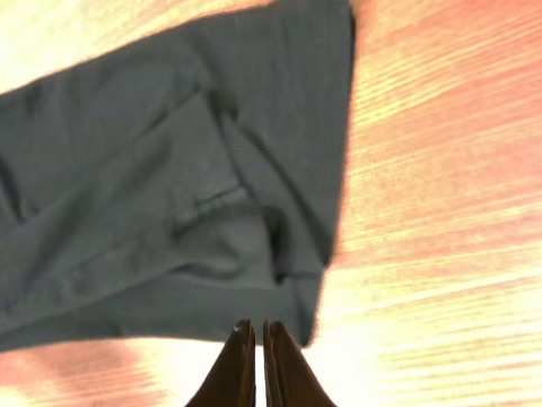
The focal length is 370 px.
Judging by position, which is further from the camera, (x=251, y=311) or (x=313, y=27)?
(x=251, y=311)

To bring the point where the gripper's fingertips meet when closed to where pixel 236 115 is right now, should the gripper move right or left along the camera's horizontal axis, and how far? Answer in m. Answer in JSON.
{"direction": "left", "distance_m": 0.026}

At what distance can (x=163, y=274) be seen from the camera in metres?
0.312

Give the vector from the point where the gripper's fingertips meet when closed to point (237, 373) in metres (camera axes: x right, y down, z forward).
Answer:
(-0.004, -0.005, -0.031)

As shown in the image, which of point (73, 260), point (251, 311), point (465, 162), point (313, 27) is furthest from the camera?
point (73, 260)

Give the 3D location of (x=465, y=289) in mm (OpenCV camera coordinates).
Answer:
(127, 56, 239)

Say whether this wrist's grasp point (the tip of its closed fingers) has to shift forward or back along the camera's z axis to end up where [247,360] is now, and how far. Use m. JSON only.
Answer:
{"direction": "back", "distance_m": 0.025}

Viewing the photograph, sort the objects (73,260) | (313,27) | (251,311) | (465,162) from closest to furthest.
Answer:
(465,162) < (313,27) < (251,311) < (73,260)

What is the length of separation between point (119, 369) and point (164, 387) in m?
0.051

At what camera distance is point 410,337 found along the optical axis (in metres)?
0.253

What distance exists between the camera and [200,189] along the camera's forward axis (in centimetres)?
30.0

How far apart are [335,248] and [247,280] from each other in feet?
0.244

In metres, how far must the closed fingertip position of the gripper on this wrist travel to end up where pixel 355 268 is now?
0.179

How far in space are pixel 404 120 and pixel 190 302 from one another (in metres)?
0.219

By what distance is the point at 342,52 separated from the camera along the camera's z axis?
256 millimetres

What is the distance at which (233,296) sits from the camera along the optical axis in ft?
0.965

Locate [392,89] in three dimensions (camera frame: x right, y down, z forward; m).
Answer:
(0.082, -0.076, 0.247)

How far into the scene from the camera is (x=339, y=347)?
27.0cm

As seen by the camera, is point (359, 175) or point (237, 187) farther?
point (237, 187)

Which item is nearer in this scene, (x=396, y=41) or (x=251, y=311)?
(x=396, y=41)

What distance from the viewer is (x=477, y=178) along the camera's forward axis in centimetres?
23.3

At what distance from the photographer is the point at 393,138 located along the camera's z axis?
0.248 meters

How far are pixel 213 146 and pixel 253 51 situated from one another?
7.9 centimetres

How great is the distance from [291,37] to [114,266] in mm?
245

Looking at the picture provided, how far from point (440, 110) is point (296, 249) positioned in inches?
5.39

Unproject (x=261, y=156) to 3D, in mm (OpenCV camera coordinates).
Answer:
(-7, -36, 281)

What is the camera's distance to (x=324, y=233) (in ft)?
0.878
